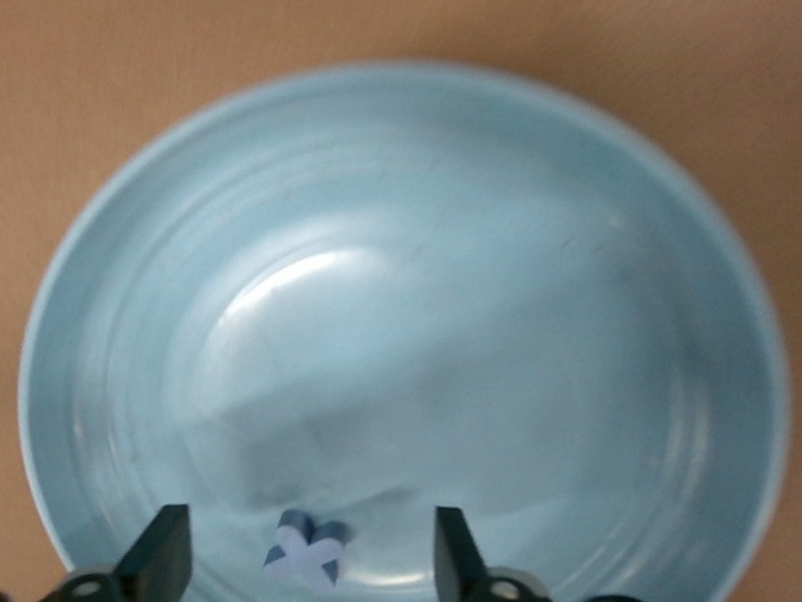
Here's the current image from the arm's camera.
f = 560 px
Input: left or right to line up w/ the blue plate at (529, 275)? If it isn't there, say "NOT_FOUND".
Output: Confirmed: right.
